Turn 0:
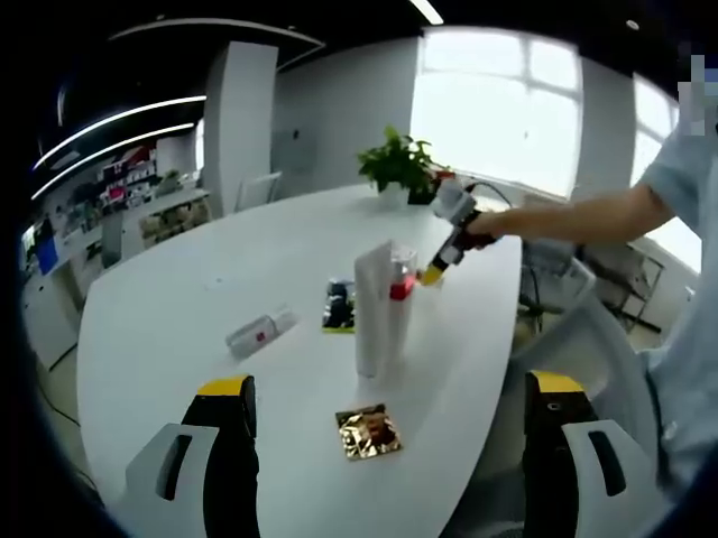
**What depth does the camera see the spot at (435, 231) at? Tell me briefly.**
The depth of the spot at (435, 231) is 82.8 cm.

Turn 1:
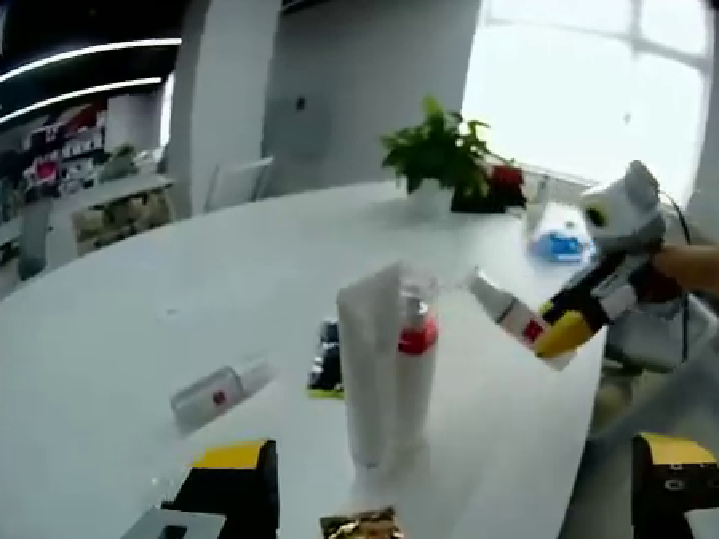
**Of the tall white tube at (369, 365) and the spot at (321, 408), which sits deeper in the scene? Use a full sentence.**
Ranking the tall white tube at (369, 365) and the spot at (321, 408) by depth, the farther comes out as the spot at (321, 408).

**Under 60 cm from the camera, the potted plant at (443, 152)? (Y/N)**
N.

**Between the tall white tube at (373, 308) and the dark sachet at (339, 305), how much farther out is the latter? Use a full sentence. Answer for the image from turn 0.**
The difference in camera distance, the dark sachet at (339, 305) minus the tall white tube at (373, 308), is 21.0 cm.

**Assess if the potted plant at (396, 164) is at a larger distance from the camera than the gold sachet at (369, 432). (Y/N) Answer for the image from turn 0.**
Y.

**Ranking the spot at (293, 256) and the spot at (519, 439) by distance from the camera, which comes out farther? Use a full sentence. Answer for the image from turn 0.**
Checking the spot at (293, 256) against the spot at (519, 439), the farther from the camera turns out to be the spot at (293, 256).

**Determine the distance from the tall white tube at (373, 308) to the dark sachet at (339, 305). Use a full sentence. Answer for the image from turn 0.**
distance from the tall white tube at (373, 308) to the dark sachet at (339, 305) is roughly 22.2 cm

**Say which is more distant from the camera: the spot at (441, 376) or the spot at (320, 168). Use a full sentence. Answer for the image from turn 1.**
Looking at the spot at (441, 376) and the spot at (320, 168), the one further back is the spot at (320, 168).

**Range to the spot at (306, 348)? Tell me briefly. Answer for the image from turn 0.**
The spot at (306, 348) is at a depth of 33.3 cm.

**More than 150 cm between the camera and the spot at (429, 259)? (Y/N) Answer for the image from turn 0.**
N.

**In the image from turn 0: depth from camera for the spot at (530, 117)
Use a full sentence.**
Relative to the camera, the spot at (530, 117) sits at a depth of 151.5 cm.

